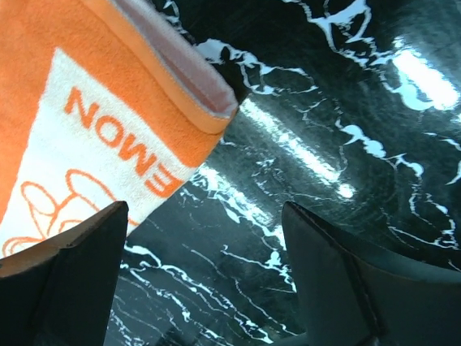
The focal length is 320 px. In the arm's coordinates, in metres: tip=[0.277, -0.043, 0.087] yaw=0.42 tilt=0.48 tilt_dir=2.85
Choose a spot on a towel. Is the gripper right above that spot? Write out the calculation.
Towel: pixel (102, 110)
Spot straight below the gripper: (248, 137)
Error right in the image ≈ -0.106 m
Error up in the image ≈ 0.009 m
Image right, in the arm's axes = (cos(yaw), sin(yaw)) = (cos(0.42), sin(0.42)) = (0.913, 0.408)
Image up, in the arm's axes = (-sin(yaw), cos(yaw)) = (-0.408, 0.913)
Move = error right × image right + error up × image up = -0.106 × (0.913, 0.408) + 0.009 × (-0.408, 0.913) = (-0.100, -0.035) m
Goal = tip + move = (0.277, -0.043) + (-0.100, -0.035) = (0.177, -0.078) m
Length of the move = √((-0.100)² + (-0.035)²) = 0.106 m
Lined up (within 0.02 m)? 0.106 ≥ 0.02, so no
